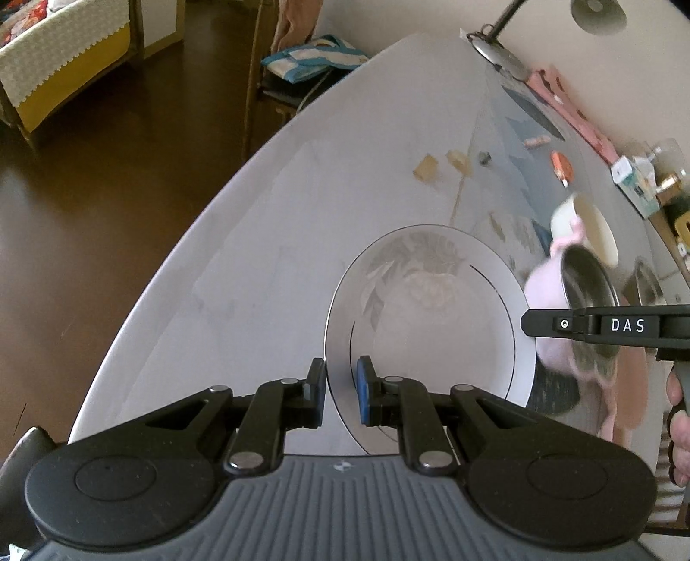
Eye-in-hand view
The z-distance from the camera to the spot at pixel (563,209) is 34.2 centimeters.
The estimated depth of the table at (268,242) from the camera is 24.6 centimeters.
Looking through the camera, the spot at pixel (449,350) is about 18.8 centimeters away.
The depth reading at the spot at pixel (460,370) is 18.6 centimeters.
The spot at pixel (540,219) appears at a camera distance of 38.0 centimeters.
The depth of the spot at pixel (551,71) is 68.8 centimeters.
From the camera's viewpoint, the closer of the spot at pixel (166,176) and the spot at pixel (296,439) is the spot at pixel (296,439).
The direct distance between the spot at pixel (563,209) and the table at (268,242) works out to 36.7 centimeters.
